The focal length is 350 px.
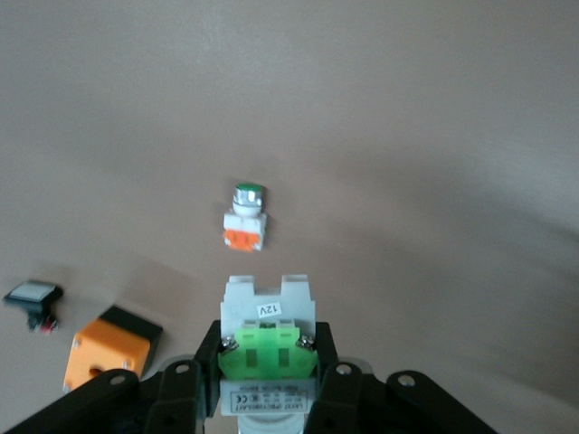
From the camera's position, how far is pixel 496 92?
30.2 centimetres

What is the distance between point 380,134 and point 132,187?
0.860 ft

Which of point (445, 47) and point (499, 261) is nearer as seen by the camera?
point (445, 47)

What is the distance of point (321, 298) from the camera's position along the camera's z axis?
1.259 ft

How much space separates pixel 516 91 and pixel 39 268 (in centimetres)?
54.5

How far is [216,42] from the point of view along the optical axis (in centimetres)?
32.1

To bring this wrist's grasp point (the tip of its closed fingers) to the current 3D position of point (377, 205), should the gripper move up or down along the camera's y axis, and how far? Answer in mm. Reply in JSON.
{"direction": "up", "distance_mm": 77}

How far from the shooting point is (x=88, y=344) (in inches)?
14.45

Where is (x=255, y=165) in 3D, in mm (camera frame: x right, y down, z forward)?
(-37, -56, 350)

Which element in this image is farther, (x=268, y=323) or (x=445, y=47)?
(x=445, y=47)

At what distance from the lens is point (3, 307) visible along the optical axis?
1.476 ft

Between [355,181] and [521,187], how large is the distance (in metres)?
0.152

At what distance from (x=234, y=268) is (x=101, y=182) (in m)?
0.172

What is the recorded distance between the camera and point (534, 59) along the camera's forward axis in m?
0.291

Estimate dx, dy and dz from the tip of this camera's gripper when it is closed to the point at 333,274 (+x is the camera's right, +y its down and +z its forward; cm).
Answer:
(5.4, -0.5, 20.9)

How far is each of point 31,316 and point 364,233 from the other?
1.334ft

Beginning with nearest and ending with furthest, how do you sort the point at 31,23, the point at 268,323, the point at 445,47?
the point at 268,323 < the point at 445,47 < the point at 31,23

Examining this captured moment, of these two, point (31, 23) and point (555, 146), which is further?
point (31, 23)

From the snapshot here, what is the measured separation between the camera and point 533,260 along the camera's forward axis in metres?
0.340

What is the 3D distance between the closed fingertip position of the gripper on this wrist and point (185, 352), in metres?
0.310

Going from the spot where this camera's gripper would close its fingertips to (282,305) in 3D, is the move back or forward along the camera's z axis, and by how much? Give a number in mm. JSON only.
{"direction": "back", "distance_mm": 26}

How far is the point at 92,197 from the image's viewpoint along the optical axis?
0.385 metres

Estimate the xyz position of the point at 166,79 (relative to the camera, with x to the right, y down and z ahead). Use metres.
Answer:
(-0.121, -0.137, 0.337)

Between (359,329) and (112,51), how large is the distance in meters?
0.381

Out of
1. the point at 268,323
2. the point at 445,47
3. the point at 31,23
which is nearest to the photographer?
the point at 268,323

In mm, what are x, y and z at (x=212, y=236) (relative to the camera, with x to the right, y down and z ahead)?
(-87, 17, 379)

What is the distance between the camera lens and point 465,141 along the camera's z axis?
31.7 cm
